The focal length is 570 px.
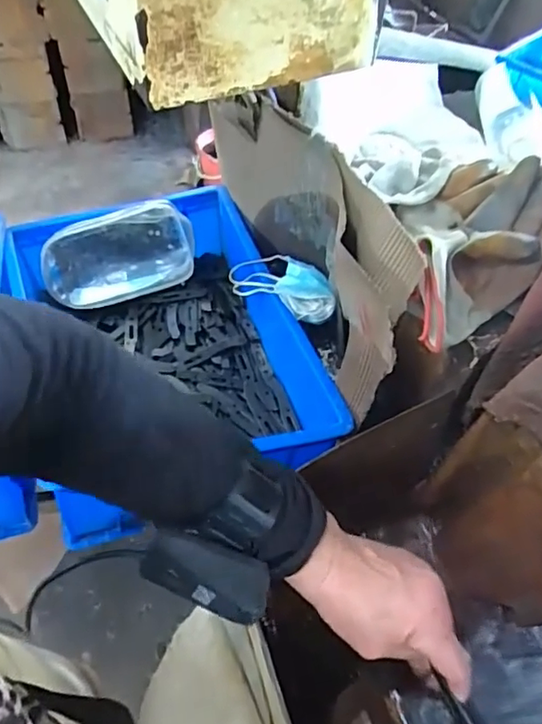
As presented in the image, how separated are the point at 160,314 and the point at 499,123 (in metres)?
0.480

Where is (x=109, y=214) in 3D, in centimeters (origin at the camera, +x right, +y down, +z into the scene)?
(-21.1, -19.2, 72.7)

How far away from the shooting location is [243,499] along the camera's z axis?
0.332 meters

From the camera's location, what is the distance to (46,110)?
1.838 metres

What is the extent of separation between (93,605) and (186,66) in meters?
1.084

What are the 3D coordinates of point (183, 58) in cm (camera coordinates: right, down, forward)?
(-6.2, -21.4, 39.1)

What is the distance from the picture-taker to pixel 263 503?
34.3 cm

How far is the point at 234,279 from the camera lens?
2.255 ft

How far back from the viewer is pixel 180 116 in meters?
1.886

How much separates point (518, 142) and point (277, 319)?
0.343 metres

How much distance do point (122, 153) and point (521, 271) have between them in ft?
5.861

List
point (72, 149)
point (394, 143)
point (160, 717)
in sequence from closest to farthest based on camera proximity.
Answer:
point (160, 717), point (394, 143), point (72, 149)

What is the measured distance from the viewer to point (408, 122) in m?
0.655

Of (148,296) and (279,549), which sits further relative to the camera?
(148,296)

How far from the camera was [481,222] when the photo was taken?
50.8cm

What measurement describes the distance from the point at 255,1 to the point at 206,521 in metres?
0.349

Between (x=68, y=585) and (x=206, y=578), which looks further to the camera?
(x=68, y=585)

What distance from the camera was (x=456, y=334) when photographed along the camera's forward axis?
1.539 feet

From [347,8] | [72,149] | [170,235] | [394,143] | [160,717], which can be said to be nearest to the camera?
[347,8]

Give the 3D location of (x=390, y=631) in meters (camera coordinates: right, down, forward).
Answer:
(0.075, 0.169, 0.363)

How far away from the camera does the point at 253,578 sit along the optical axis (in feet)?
1.069

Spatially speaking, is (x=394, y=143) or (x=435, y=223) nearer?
(x=435, y=223)

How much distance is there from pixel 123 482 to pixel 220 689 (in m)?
0.223
